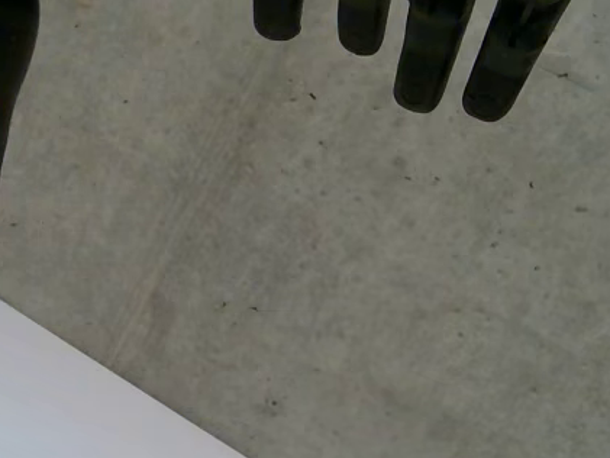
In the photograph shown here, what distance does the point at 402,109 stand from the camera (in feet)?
2.193

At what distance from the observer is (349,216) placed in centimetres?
67.7

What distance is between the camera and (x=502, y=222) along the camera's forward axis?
2.145 feet

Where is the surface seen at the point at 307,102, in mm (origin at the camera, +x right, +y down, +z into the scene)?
(2, -149, 684)

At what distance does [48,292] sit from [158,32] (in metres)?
0.367

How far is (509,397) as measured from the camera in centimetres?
65.4

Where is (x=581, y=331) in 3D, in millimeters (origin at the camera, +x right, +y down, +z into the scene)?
(299, 112, 643)

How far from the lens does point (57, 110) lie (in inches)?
28.73

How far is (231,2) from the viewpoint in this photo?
696mm

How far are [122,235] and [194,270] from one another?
107 mm

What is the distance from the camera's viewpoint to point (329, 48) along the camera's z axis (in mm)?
680

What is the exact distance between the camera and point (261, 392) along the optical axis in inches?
27.22

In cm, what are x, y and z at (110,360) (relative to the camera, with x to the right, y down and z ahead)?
(-25.2, 17.1, 71.7)

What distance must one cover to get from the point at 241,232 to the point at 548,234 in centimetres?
34.6

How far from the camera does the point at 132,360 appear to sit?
0.715 meters

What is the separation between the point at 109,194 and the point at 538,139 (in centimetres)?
51.2

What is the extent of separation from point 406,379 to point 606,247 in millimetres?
258

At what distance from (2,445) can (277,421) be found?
32.1cm
